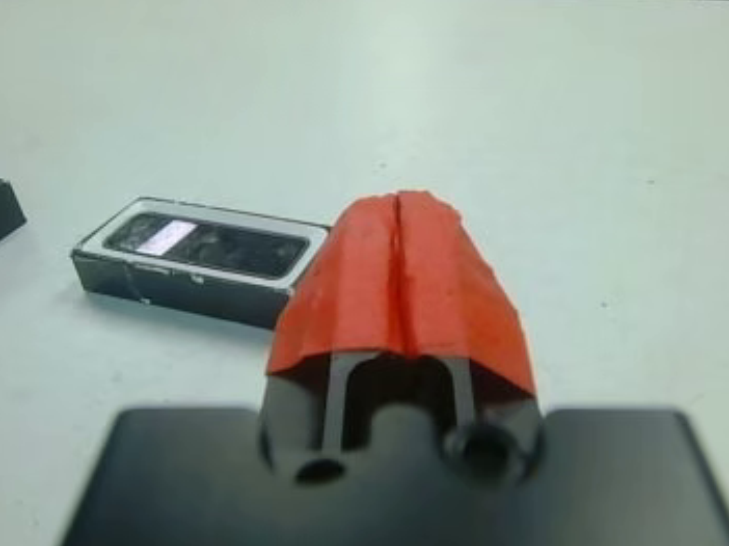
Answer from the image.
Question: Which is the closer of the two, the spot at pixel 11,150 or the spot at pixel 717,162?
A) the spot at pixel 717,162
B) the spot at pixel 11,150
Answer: A)

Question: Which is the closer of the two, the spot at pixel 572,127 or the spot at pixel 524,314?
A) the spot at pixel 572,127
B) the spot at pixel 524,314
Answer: B)

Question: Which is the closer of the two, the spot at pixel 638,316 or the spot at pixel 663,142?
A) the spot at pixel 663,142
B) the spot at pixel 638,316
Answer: B)

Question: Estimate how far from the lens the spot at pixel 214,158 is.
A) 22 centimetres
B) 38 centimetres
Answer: B)

